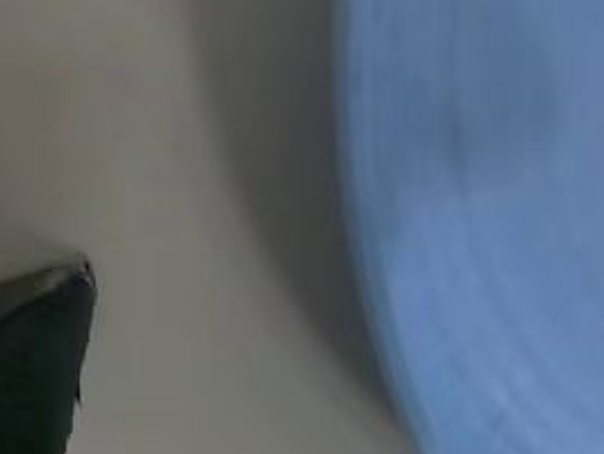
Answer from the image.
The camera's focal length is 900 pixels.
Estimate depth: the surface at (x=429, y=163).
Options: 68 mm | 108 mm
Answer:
108 mm
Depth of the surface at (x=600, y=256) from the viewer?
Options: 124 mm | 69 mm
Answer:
124 mm
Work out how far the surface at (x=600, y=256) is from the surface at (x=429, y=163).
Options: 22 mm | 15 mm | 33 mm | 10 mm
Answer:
33 mm
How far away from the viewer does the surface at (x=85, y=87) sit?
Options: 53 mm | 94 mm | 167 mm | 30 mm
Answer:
94 mm
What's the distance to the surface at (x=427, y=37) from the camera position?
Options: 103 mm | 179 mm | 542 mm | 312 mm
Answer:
103 mm
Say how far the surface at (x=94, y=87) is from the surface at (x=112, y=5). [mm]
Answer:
9 mm
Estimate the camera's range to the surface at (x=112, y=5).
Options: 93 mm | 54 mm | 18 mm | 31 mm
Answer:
93 mm
